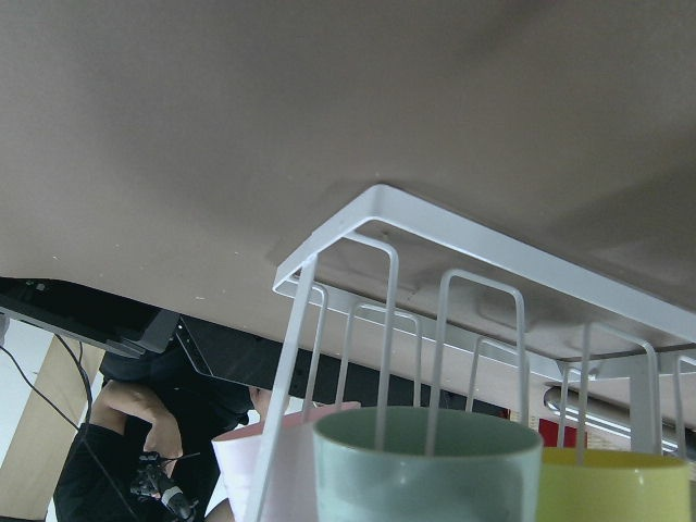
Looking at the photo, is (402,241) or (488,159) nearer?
(488,159)

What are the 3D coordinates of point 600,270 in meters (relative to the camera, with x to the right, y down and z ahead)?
(0.108, 0.003, 0.215)

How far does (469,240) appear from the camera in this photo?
0.190 m

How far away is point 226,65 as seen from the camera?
143 mm

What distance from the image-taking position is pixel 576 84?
0.126 metres

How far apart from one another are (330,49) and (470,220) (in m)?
0.093

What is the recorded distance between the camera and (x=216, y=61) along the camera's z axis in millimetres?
142

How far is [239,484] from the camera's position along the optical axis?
0.226 meters

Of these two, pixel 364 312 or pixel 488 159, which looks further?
pixel 364 312

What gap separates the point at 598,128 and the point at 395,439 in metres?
0.128

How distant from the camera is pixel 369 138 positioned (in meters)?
0.162

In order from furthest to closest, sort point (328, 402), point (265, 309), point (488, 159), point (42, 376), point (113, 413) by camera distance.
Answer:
point (113, 413), point (42, 376), point (328, 402), point (265, 309), point (488, 159)

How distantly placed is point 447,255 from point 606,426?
1.038 ft

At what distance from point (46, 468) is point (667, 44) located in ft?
3.352

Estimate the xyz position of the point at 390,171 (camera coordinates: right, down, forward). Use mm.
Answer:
(15, -32, 177)

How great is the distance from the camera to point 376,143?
163 mm

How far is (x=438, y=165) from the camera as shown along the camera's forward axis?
0.551 ft

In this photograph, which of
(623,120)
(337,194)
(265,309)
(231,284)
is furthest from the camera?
(265,309)

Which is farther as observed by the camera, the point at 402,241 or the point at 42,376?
the point at 42,376

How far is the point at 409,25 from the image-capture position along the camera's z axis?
11.9 centimetres

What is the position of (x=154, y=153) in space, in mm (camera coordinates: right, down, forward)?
(-75, -43, 197)

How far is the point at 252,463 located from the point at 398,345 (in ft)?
0.673

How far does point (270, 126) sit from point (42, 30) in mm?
69
